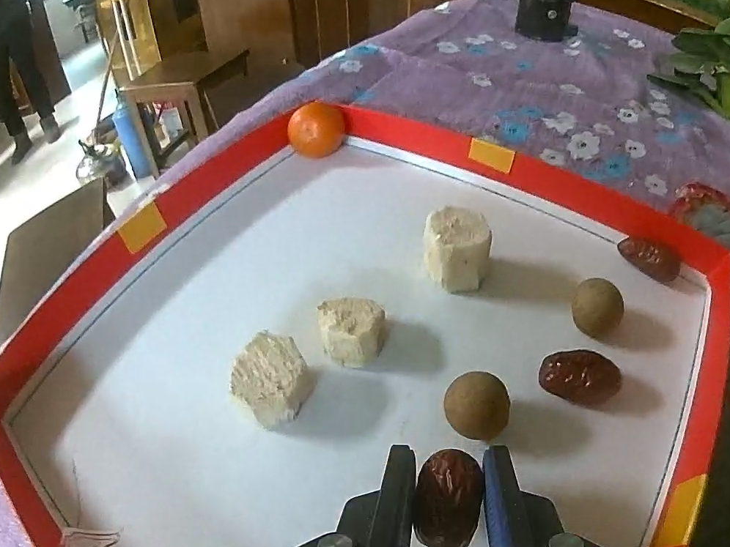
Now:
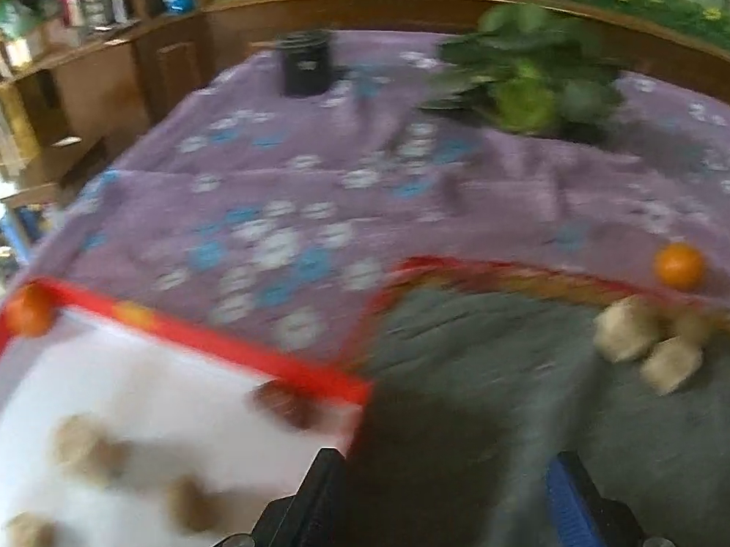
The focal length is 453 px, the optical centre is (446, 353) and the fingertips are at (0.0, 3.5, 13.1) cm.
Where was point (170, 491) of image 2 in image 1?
[588, 292]
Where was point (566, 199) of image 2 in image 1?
out of view
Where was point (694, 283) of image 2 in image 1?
out of view
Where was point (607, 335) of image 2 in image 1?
out of view
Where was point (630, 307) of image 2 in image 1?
out of view
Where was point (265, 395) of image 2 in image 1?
[640, 243]
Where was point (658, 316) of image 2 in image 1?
out of view
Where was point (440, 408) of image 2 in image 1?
out of view
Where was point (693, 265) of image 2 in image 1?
out of view
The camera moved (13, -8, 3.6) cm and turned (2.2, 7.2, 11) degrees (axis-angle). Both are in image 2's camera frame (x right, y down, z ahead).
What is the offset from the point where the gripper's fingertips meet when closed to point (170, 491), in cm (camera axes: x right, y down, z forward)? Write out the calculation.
In image 1: (588, 292)
Lens distortion: too large to triangulate
Estimated depth ≈ 14.1 cm
Right of the camera ≈ -10.3 cm
Down from the camera ≈ 5.2 cm
Offset = (right, down, depth) - fingertips = (-10.3, 5.2, 14.1) - (0.0, 3.5, 13.1) = (-10.3, 1.7, 1.0) cm
Between the fingers? no
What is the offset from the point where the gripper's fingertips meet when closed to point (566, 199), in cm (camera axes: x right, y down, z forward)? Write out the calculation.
In image 1: out of view, so can't triangulate
Estimated depth ≈ 29.5 cm
Right of the camera ≈ 8.4 cm
Down from the camera ≈ -10.8 cm
Offset = (right, down, depth) - fingertips = (8.4, -10.8, 29.5) - (0.0, 3.5, 13.1) = (8.4, -14.3, 16.4) cm
Between the fingers? no
